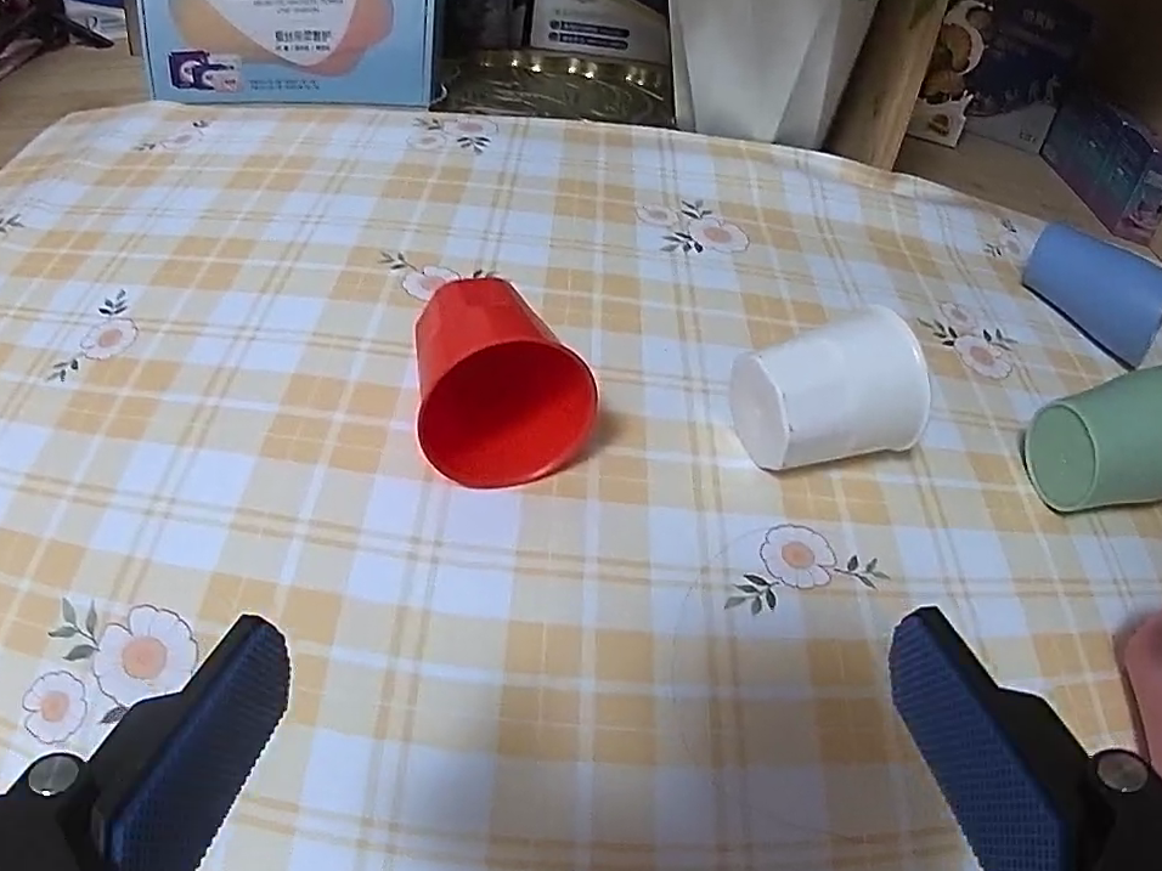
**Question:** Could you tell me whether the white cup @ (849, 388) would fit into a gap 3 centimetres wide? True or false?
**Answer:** false

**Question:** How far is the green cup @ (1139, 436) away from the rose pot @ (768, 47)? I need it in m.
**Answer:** 0.351 metres

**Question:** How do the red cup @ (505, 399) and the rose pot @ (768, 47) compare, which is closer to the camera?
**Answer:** the red cup

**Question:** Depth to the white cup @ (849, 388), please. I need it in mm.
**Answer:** 278 millimetres

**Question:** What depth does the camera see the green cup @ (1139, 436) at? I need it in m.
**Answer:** 0.280 metres

